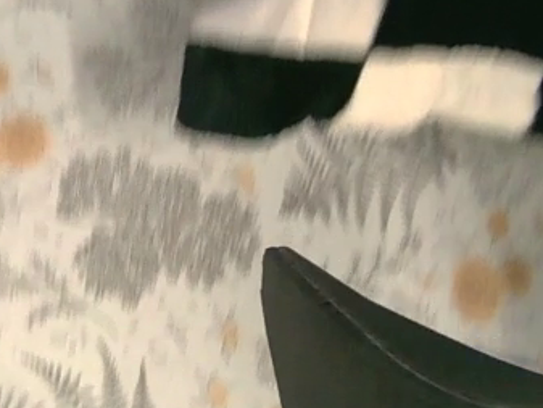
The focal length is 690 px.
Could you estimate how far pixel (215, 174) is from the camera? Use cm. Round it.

43 centimeters, roughly.

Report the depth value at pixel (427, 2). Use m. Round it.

Looks like 0.32 meters.

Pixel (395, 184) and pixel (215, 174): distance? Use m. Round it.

Somewhere around 0.14 meters.

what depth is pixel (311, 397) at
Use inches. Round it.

5 inches.

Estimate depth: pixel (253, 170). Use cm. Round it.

45 centimeters or so.

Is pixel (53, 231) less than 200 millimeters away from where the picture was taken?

no

